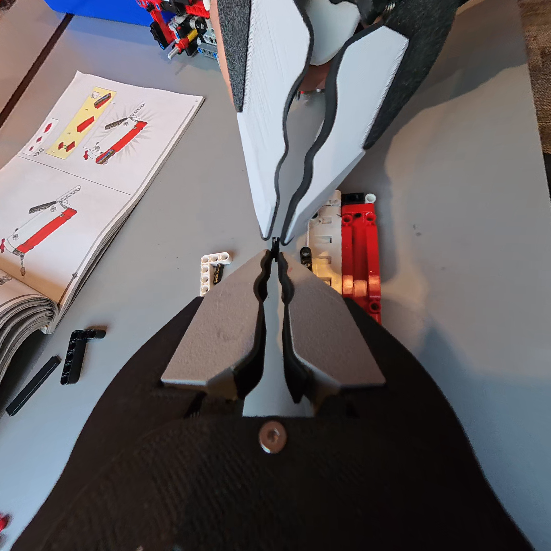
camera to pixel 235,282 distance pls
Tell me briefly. Pixel 235,282 sits about 104mm away.
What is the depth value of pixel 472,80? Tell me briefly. The camera is 198mm from pixel 472,80.
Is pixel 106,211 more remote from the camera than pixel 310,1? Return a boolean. True
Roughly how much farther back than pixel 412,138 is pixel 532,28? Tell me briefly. Something like 848mm.
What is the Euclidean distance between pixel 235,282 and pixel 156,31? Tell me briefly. Roughly 340mm in a straight line.
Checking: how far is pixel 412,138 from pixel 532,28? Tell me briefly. I'd say 1672mm.
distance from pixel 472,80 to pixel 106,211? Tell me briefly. Close to 346mm.
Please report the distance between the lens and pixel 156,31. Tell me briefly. It's 261mm away.
